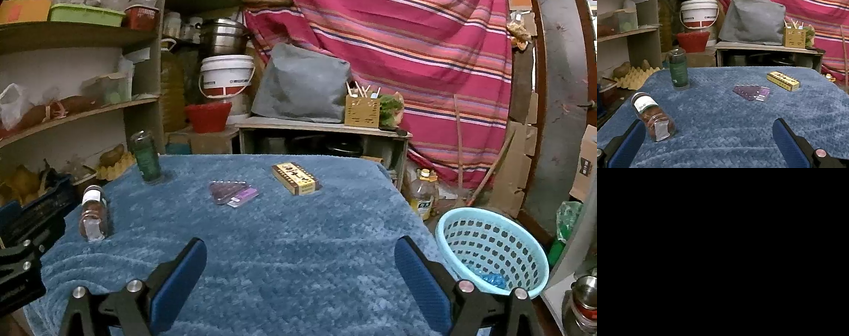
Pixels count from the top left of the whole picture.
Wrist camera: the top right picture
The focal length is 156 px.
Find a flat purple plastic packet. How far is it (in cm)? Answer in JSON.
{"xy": [752, 92], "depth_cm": 44.1}
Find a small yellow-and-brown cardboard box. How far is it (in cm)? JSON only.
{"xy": [783, 80], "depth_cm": 47.6}
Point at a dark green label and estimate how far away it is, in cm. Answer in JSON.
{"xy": [679, 73], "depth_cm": 47.0}
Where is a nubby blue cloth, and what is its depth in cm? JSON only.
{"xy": [733, 156], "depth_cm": 23.2}
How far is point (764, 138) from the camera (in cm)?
26.6
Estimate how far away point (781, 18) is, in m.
0.909
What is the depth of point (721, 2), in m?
1.273
